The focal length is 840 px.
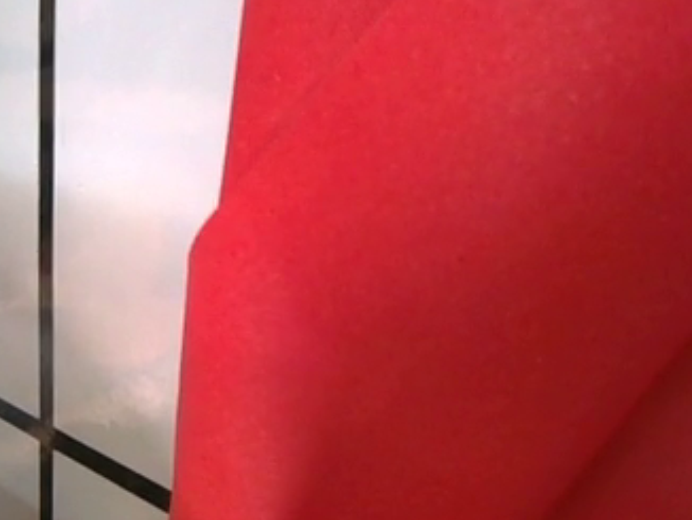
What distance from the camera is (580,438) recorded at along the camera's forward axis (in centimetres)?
7.7

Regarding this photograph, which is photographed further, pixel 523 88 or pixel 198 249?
pixel 198 249

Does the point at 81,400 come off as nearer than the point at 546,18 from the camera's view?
No

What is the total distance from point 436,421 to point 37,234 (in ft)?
0.25

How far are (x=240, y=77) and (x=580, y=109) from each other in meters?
0.04

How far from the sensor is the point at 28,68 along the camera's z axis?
0.12 meters

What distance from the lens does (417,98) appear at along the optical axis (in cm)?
7.9

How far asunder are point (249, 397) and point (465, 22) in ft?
0.15

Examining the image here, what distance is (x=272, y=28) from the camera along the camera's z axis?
0.316 ft

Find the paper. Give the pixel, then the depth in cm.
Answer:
(514, 234), 7.5 cm

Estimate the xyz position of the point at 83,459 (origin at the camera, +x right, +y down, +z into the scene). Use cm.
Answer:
(-4.2, 3.2, 13.0)

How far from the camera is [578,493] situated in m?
0.08

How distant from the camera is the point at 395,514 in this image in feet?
0.28

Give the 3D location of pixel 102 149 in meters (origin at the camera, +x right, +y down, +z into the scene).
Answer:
(-0.035, -0.016, 0.118)

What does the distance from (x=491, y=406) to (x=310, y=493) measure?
0.02 metres

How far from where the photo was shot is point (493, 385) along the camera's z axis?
79 mm

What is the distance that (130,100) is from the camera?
4.45 inches

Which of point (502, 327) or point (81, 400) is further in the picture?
point (81, 400)
